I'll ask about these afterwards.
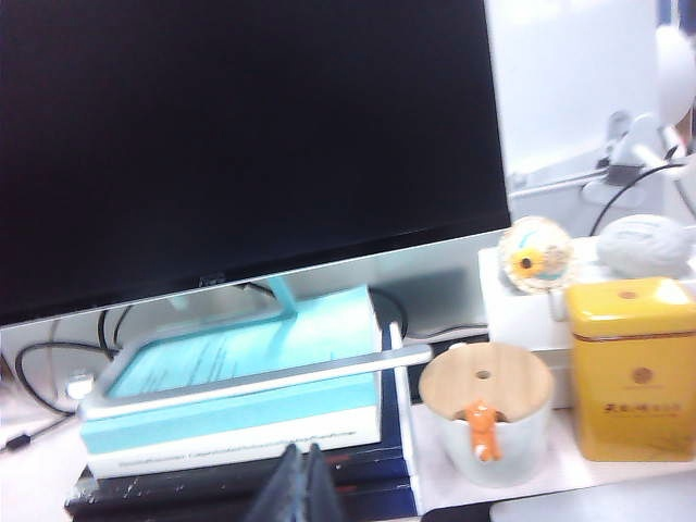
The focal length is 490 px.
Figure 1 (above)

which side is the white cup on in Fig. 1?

right

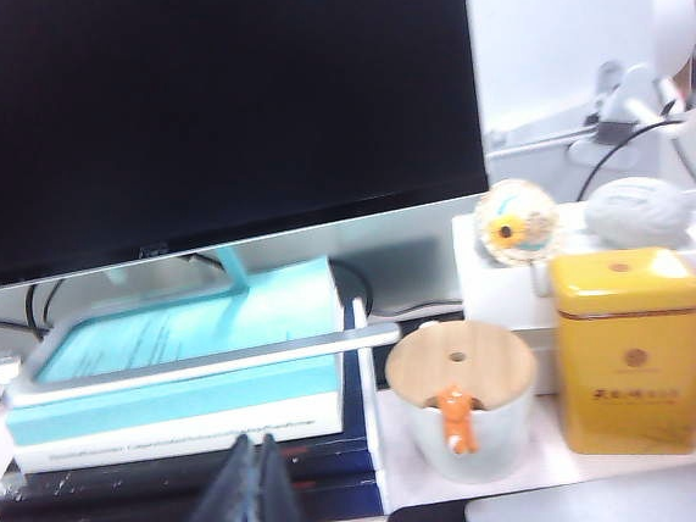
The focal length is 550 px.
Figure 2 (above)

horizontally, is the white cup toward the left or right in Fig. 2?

right

